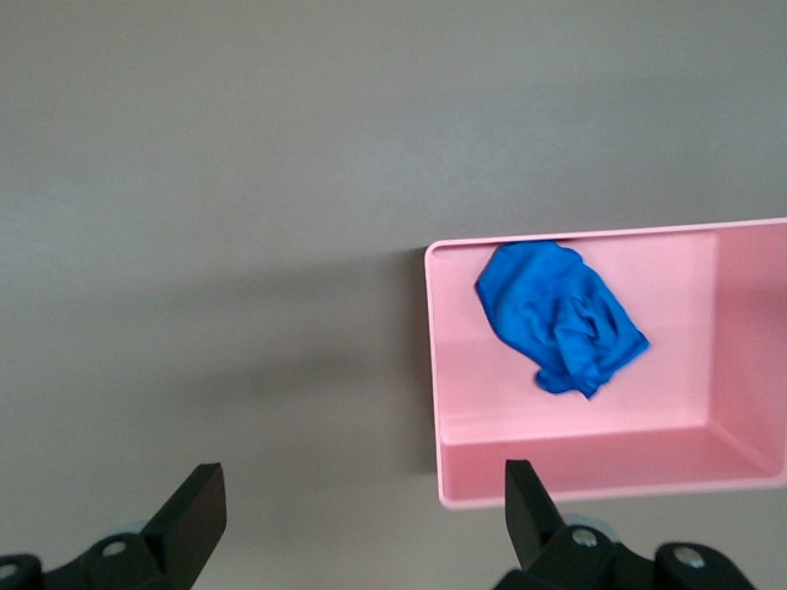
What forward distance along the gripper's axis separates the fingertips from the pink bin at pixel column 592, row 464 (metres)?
0.293 metres

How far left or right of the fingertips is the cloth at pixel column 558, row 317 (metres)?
0.171 metres to the right

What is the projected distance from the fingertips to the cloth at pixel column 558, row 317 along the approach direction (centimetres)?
29.9 centimetres

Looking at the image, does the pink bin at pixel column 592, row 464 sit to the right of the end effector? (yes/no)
Yes

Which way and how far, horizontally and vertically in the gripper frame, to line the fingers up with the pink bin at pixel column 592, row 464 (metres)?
0.209 metres to the right, 0.142 metres down

